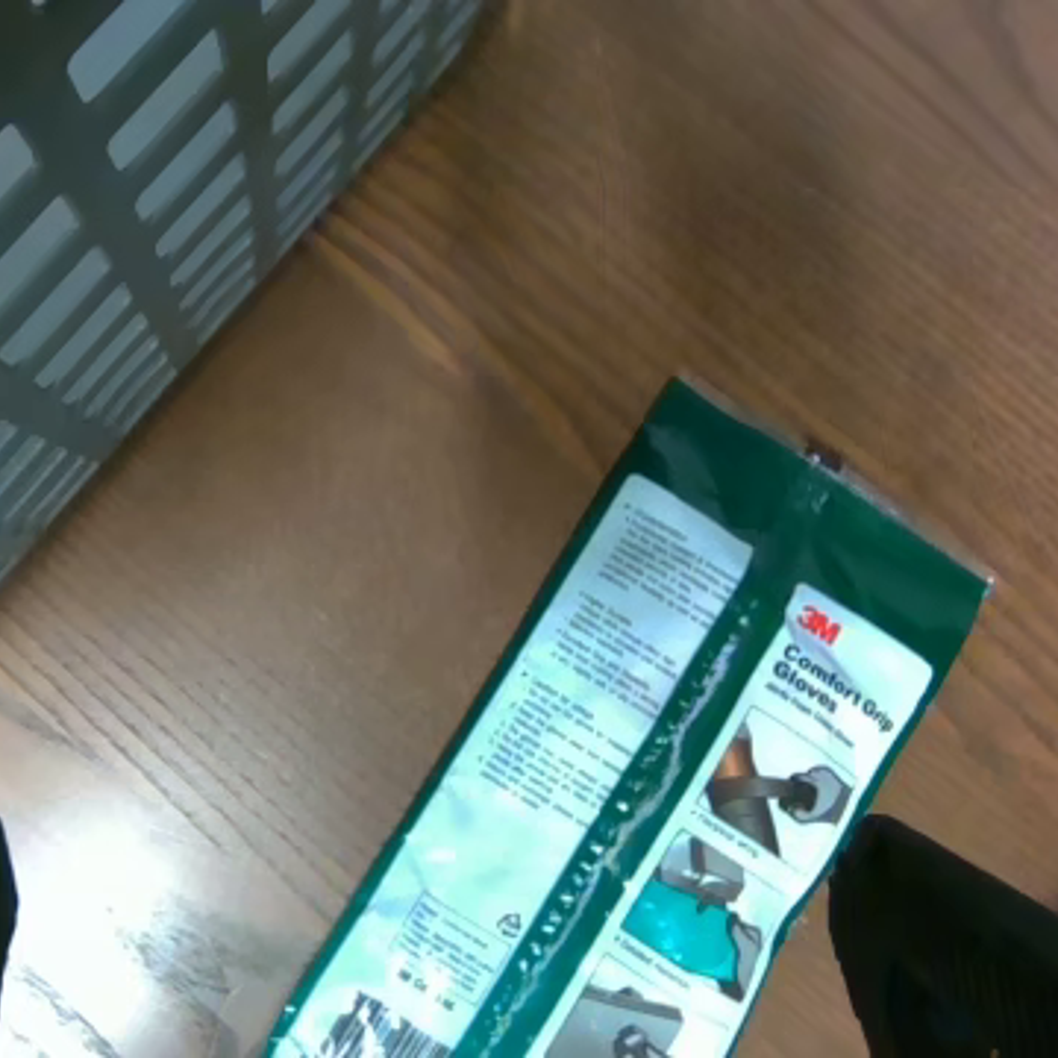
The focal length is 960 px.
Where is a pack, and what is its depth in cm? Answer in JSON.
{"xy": [718, 674], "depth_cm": 33.1}
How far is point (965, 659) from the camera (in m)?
0.346
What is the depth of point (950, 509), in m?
0.352
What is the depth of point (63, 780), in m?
0.326
